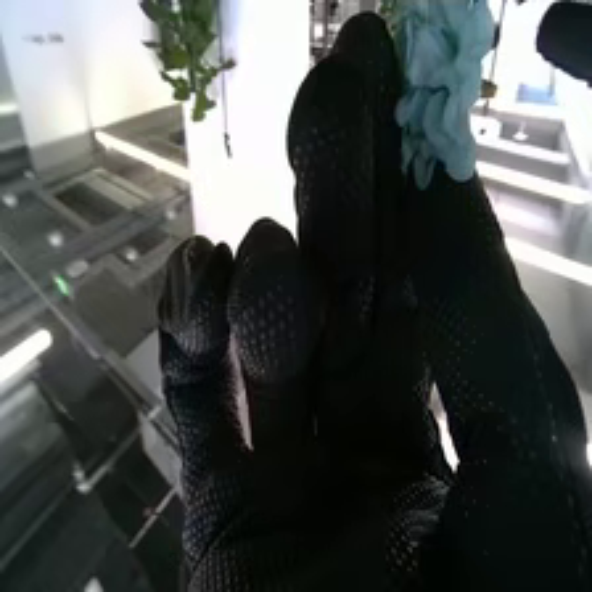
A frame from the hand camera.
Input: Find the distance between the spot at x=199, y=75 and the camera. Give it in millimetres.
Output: 2605 millimetres
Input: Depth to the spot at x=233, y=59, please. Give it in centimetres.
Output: 254.8 centimetres
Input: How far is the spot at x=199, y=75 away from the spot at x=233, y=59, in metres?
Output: 0.323 metres
